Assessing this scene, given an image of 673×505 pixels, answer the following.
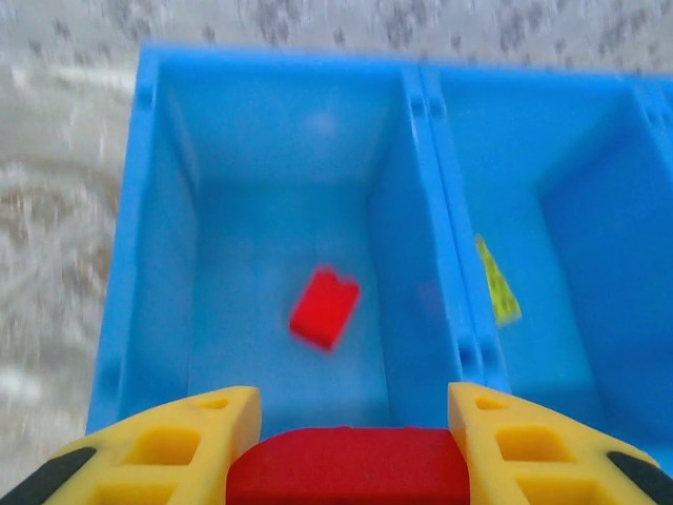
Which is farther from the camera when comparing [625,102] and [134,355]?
[625,102]

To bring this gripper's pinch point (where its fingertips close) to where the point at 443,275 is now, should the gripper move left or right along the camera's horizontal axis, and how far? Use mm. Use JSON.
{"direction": "right", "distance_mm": 45}

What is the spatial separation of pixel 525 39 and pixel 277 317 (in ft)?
1.20

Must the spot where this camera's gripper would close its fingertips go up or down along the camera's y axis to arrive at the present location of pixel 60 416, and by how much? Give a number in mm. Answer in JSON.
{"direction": "down", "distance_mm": 60}

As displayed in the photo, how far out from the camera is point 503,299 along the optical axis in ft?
0.98

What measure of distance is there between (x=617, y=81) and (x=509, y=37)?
17.6 cm

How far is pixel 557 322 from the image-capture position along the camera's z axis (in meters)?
0.31

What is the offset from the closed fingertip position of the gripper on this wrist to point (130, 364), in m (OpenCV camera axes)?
(-0.082, 0.008, 0.065)

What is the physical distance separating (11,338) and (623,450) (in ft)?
1.02

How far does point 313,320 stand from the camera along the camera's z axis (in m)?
0.25

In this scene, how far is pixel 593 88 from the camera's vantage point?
25.7 centimetres

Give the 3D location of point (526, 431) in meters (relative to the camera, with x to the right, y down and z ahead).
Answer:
(0.031, 0.030, 0.069)

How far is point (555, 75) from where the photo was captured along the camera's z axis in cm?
25.5

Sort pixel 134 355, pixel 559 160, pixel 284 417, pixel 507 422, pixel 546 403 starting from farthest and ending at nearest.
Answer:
pixel 559 160 > pixel 546 403 > pixel 284 417 > pixel 134 355 > pixel 507 422

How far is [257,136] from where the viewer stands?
0.884ft

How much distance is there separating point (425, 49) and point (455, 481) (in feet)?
1.36

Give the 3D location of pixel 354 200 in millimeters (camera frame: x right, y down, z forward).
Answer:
(10, -41, 321)

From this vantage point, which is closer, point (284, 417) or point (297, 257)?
point (284, 417)

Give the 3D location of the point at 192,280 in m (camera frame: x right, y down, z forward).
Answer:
(-0.100, 0.018, 0.276)

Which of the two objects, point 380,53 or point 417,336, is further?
point 380,53

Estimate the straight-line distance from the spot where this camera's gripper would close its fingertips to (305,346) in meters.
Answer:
0.18

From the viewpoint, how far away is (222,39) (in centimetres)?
36.1

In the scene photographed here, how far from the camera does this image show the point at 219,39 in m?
0.36

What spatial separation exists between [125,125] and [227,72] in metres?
0.15

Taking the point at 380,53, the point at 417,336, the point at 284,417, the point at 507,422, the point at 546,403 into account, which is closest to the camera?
the point at 507,422

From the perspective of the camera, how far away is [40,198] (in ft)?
0.95

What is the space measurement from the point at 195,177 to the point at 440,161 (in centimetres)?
17.4
